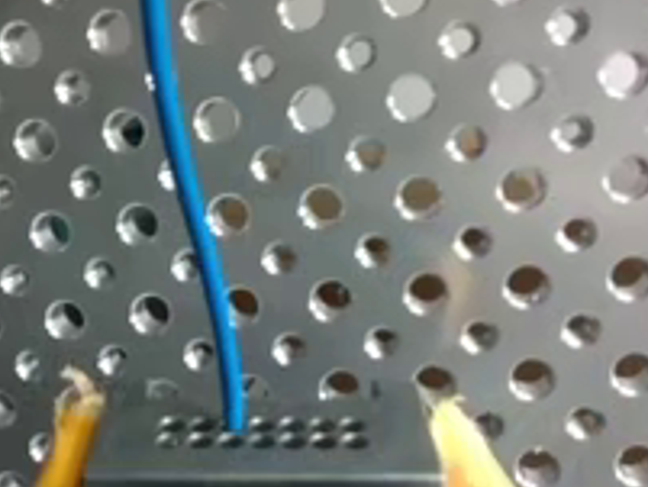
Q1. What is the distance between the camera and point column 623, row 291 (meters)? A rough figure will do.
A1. About 0.20 m

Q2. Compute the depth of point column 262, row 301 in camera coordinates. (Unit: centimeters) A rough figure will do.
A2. About 21 cm

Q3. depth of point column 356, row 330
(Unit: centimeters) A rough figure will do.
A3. About 21 cm

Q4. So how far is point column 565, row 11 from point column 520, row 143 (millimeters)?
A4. About 26 mm

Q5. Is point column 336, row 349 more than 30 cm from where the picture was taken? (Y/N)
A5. N

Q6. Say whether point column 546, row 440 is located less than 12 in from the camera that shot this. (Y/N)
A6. Y

